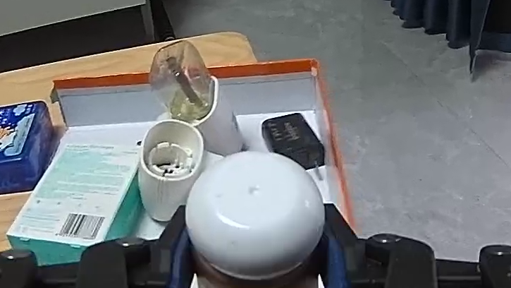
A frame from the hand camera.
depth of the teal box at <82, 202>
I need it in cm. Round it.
32

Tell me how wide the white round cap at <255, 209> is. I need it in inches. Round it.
1

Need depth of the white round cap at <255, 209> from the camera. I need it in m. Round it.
0.10

